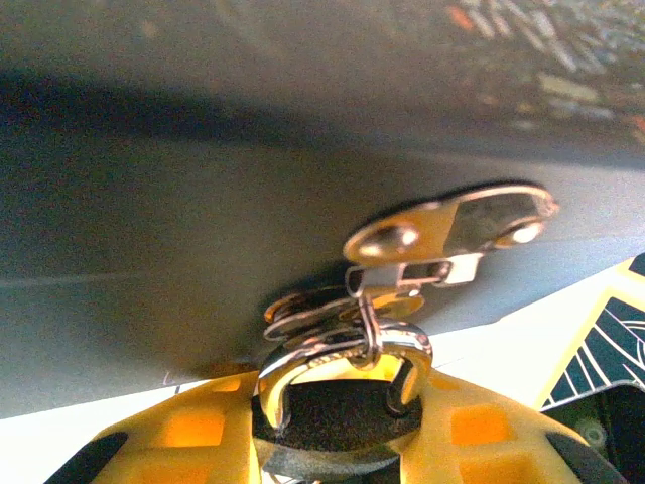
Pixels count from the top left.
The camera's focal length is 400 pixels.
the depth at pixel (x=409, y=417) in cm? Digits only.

7.1

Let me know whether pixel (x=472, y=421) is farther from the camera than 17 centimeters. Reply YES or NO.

NO

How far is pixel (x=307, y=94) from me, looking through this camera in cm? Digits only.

3.1

